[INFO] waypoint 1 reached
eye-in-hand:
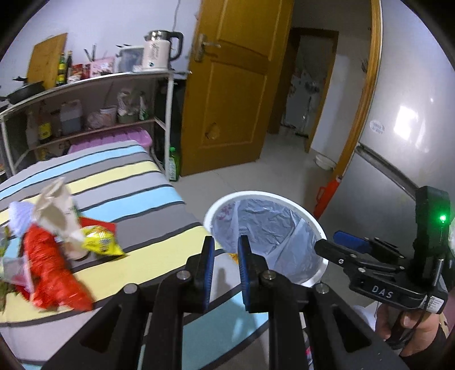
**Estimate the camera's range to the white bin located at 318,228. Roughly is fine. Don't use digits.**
thirty-two centimetres

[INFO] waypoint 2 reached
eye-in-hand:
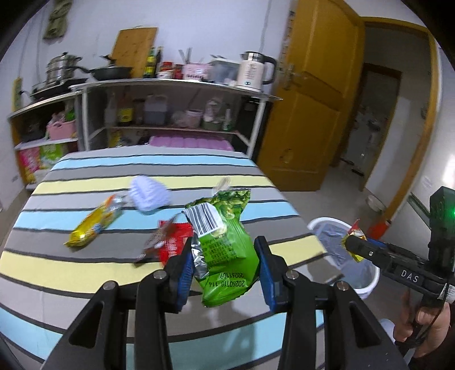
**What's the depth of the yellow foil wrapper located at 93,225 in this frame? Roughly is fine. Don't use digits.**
nineteen centimetres

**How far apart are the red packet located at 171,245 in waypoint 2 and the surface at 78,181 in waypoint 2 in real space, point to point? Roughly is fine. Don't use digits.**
twenty-seven centimetres

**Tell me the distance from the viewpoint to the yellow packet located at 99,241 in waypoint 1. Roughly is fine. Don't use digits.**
fifteen centimetres

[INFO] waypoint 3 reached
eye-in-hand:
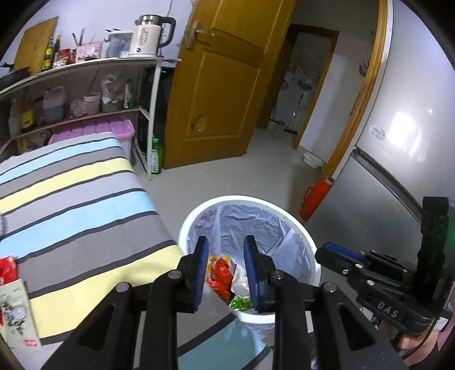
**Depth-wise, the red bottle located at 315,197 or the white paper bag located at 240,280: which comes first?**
the white paper bag

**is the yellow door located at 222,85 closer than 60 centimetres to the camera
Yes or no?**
no

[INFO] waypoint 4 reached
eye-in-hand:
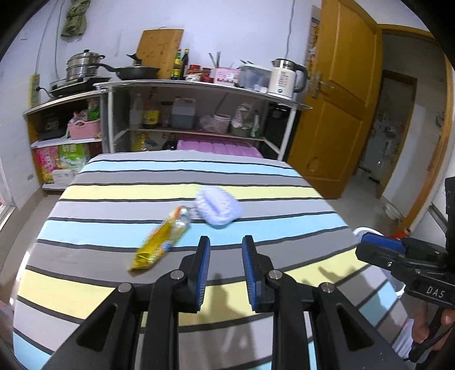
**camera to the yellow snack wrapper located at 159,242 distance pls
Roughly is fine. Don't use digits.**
nineteen centimetres

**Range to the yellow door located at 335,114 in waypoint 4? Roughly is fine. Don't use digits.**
ninety-six centimetres

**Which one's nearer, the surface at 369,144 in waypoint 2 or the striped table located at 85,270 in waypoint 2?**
the striped table located at 85,270 in waypoint 2

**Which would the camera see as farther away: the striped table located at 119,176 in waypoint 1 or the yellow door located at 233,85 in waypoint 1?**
the yellow door

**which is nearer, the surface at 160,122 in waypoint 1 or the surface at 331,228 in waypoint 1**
the surface at 331,228 in waypoint 1

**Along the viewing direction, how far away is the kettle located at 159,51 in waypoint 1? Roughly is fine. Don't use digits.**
fifty-seven centimetres

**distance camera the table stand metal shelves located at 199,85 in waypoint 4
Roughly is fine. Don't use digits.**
seventy-three centimetres

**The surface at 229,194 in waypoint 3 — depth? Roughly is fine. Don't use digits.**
one hundred twelve centimetres

